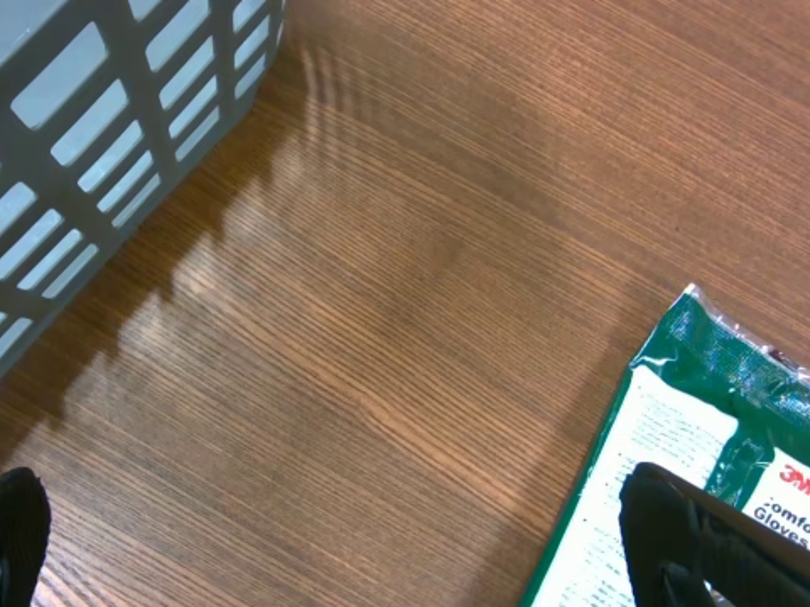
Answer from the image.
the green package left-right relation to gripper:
Right.
